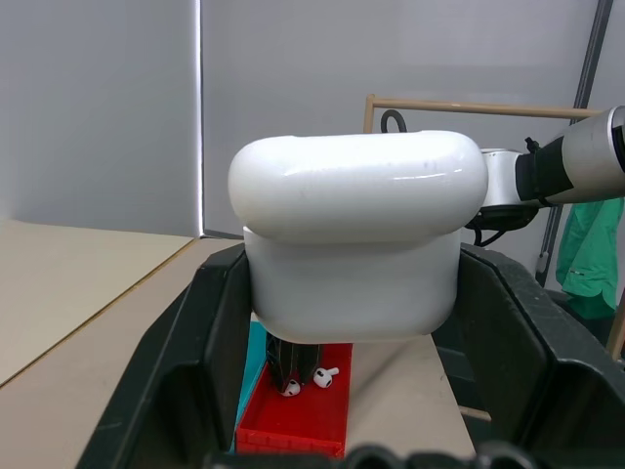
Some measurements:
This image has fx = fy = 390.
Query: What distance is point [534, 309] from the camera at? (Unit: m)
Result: 0.065m
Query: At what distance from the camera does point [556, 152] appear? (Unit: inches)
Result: 12.4in
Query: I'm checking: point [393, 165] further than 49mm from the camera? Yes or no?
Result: yes
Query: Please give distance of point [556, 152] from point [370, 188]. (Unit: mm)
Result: 313mm
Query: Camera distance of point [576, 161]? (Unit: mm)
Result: 297mm
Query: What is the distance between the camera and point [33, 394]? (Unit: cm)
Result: 29.2cm
